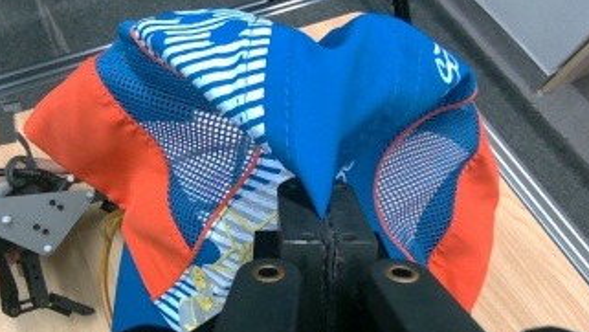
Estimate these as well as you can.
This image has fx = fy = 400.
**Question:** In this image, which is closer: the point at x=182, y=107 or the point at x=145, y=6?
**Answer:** Between the point at x=182, y=107 and the point at x=145, y=6, the one more in the foreground is the point at x=182, y=107.

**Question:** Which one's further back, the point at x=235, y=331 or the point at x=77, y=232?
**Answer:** Between the point at x=235, y=331 and the point at x=77, y=232, the object deeper in the scene is the point at x=77, y=232.

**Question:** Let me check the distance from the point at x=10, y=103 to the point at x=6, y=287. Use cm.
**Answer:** Taking depth into account, the point at x=10, y=103 and the point at x=6, y=287 are 28.6 cm apart.

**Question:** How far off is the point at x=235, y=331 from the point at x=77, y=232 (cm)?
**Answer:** The point at x=77, y=232 and the point at x=235, y=331 sit about 41.9 cm from each other.

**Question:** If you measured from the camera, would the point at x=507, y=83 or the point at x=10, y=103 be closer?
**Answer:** Comparing the point at x=507, y=83 with the point at x=10, y=103, the nearer to the camera is the point at x=10, y=103.

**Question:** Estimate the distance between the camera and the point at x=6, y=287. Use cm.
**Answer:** The point at x=6, y=287 is at a depth of 31.2 cm.

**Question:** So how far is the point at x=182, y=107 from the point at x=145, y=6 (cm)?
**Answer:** The 3D distance between the point at x=182, y=107 and the point at x=145, y=6 comes to 149.3 cm.

